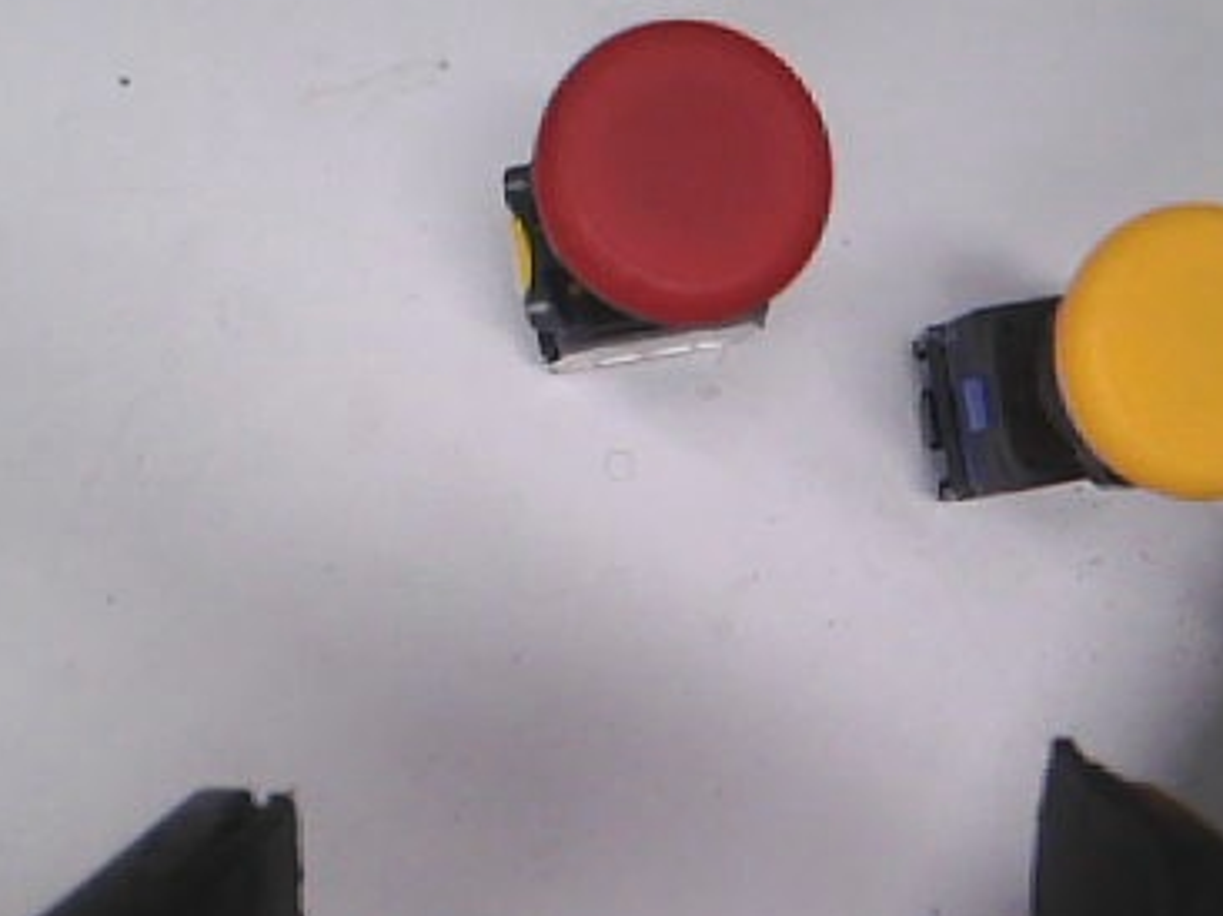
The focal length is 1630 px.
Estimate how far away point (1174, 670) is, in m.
0.289
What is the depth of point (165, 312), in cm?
27.2
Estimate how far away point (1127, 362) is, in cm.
21.4
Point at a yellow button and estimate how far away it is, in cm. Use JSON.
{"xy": [1197, 335], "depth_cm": 21.5}
